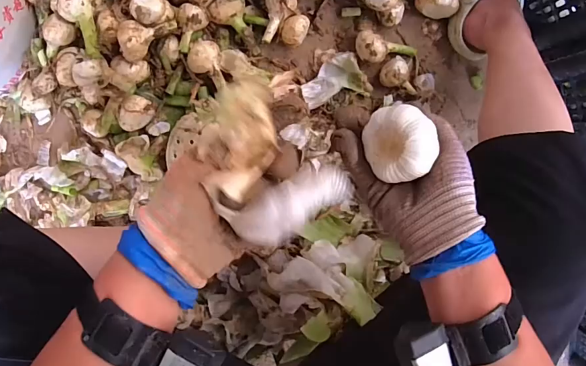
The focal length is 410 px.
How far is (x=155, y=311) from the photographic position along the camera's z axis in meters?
0.248

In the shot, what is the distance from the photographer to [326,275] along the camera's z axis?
18.90 inches

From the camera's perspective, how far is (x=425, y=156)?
0.280 m

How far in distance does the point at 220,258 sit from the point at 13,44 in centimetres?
51.1

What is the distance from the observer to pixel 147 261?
0.785 ft

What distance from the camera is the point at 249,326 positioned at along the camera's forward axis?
0.555 m

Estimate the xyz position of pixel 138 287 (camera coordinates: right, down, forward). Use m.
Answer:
(-0.099, 0.066, 0.244)

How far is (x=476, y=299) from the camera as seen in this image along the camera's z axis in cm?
26.1

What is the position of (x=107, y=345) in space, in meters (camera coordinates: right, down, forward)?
(-0.118, 0.101, 0.225)

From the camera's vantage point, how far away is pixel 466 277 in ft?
0.875

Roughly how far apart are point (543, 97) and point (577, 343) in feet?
1.752

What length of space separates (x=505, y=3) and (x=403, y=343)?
0.520 meters

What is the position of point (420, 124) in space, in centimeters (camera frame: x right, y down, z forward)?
(8.8, -4.1, 27.2)

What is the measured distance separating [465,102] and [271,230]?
1.603 feet

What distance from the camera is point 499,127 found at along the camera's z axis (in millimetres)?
406

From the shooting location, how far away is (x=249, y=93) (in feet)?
0.800
